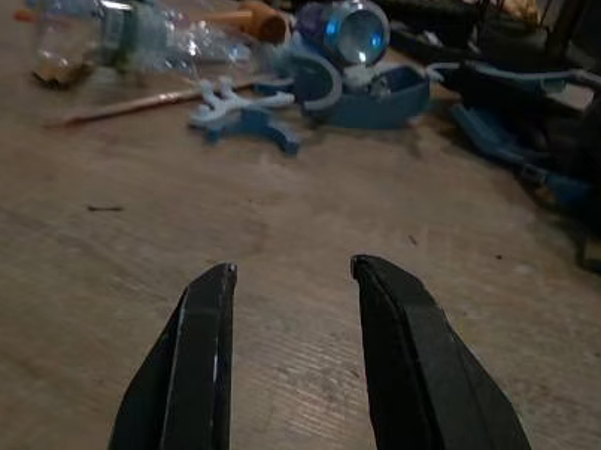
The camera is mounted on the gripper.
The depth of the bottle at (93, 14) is 0.438 m.
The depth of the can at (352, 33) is 0.529 m.
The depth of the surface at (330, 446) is 0.230 m.
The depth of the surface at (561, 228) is 0.415 m.
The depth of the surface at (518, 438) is 0.073 m.
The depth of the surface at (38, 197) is 0.326 m.
